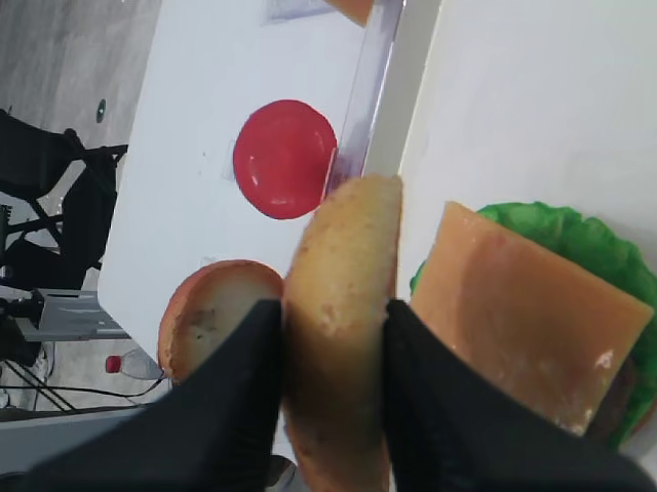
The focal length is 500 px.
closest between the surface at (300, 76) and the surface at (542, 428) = the surface at (542, 428)
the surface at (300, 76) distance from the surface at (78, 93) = 401.9 cm
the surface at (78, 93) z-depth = 384.8 cm
